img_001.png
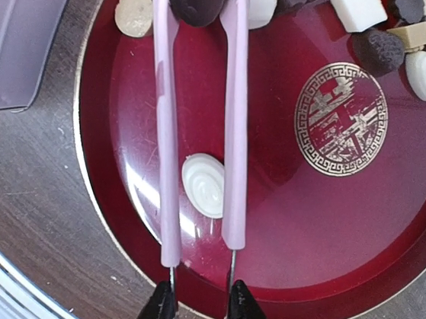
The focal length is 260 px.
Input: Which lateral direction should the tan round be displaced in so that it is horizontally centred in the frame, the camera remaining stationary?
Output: right
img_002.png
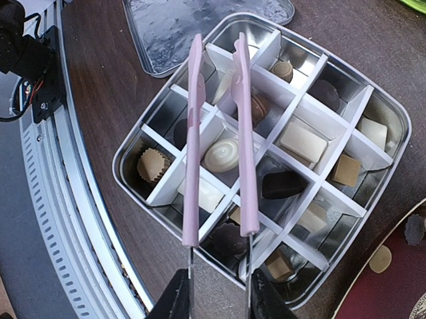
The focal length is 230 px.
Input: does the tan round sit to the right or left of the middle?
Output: right
